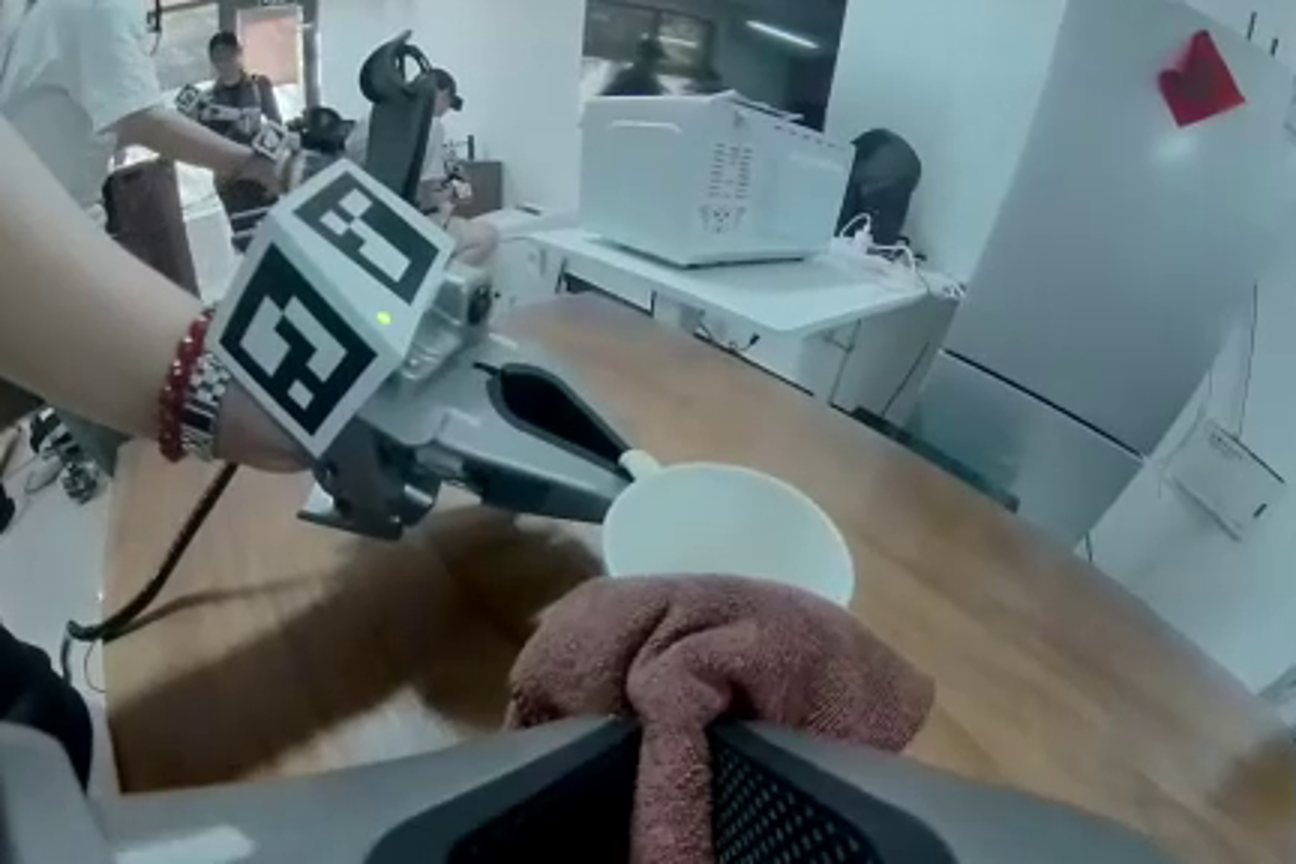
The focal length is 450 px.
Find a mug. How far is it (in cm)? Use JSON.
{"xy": [745, 538], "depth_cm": 15.9}
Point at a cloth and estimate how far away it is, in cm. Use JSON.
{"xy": [679, 655], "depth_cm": 10.4}
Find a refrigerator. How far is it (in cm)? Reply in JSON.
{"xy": [1024, 406], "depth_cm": 82.0}
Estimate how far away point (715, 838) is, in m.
0.095
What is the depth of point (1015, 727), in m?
0.213
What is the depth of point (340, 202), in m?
0.129
